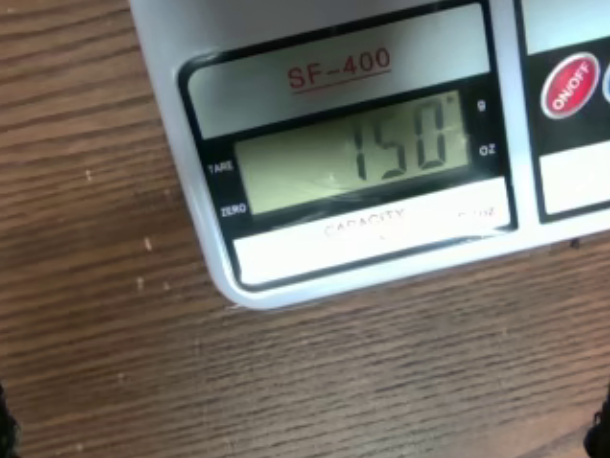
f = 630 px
Operator: Moving the scale at pixel (457, 94) which way, right or left, would make it more off-centre in the picture?
Robot: right
Operator: Would shoving the display at pixel (398, 142) rightward bring it closer to the middle of the picture?
Robot: no
Operator: After a vertical flip (top swapped with bottom), which half of the image would the display at pixel (398, 142) be in, left or right?
Robot: right
Operator: If a marble started at the scale at pixel (457, 94) and rolled straight toward the right edge of the photo, would it cross the photo's centre line?
Robot: no
